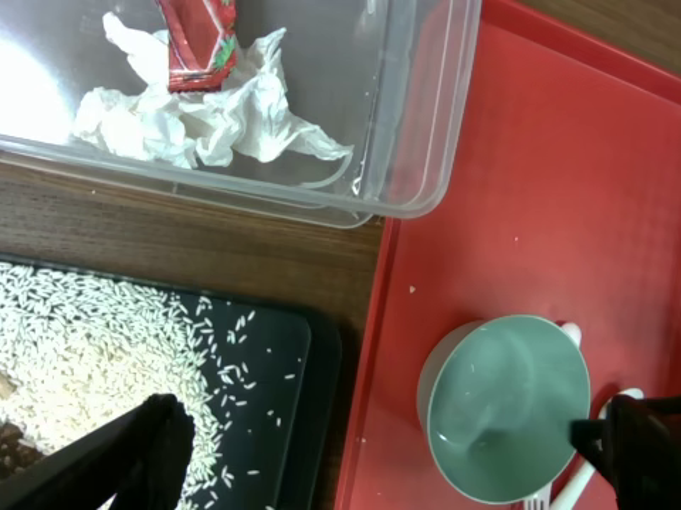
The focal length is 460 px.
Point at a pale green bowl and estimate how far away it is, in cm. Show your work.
Pixel: (502, 395)
Edge pixels: (426, 434), (588, 380)
Span in pixels = √((588 - 426)² + (434 - 380)²) = 171 px
Physical span ≈ 11.3 cm
Distance = focal length · physical span / span in pixels = 460 · 11.3 / 171 = 30.4 cm
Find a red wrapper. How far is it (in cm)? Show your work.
Pixel: (216, 58)
Edge pixels: (169, 46), (236, 46)
Span in pixels = 236 - 169 = 67 px
Physical span ≈ 3.0 cm
Distance = focal length · physical span / span in pixels = 460 · 3.0 / 67 = 20.6 cm
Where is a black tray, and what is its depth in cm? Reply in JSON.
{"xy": [278, 451], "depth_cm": 28.0}
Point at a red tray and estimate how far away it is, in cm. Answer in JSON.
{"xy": [569, 234], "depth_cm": 35.3}
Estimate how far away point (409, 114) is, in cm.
28.8
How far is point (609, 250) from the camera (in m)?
0.367
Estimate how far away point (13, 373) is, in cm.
23.0
